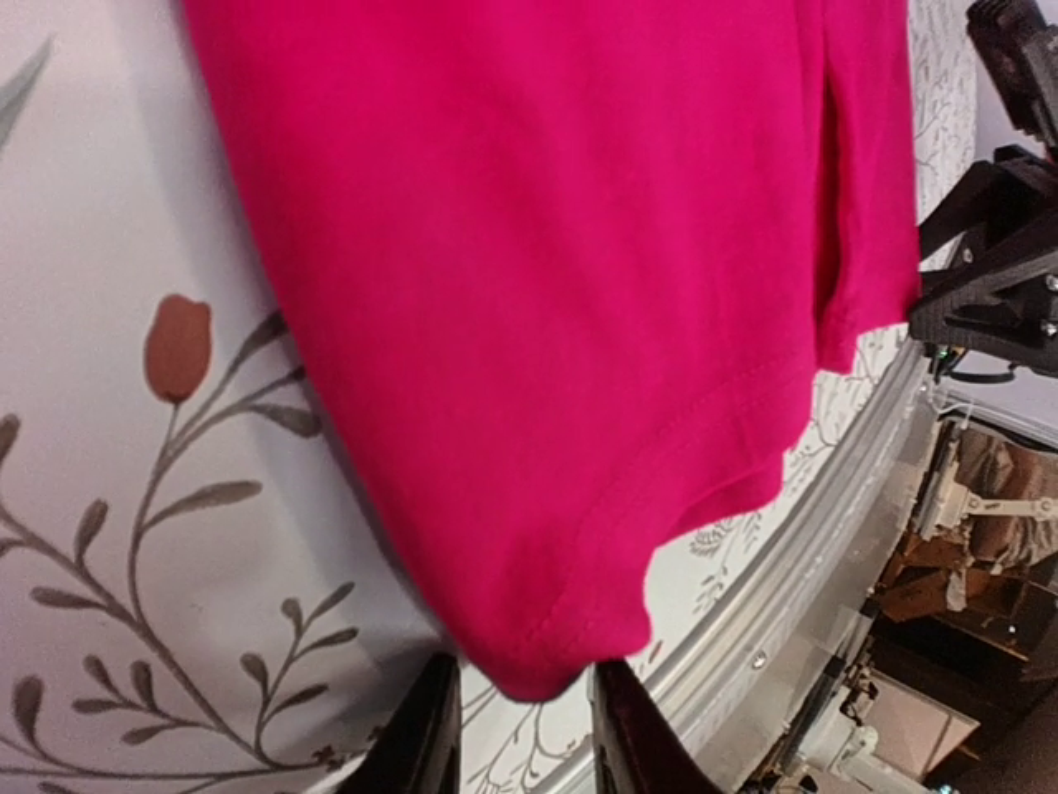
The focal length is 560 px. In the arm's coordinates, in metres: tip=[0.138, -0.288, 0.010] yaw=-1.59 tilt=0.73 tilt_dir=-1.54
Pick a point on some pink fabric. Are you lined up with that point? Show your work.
Pink fabric: pixel (574, 239)
Where the gripper would land if lowered vertically: (526, 675)
Gap right in the picture ≈ 0.014 m
Gap up in the picture ≈ 0.073 m
Picture right, in the arm's axes = (cos(yaw), sin(yaw)) = (cos(-1.59), sin(-1.59)) = (-0.019, -1.000)
Picture up, in the arm's axes = (-sin(yaw), cos(yaw)) = (1.000, -0.019)
Move = gap right × picture right + gap up × picture up = 0.014 × (-0.019, -1.000) + 0.073 × (1.000, -0.019) = (0.073, -0.015) m
Goal = tip + move = (0.138, -0.288) + (0.073, -0.015) = (0.211, -0.303) m
Distance to move = √(0.073² + (-0.015)²) = 0.075 m
Lined up (within 0.02 m)? 0.075 ≥ 0.02, so no
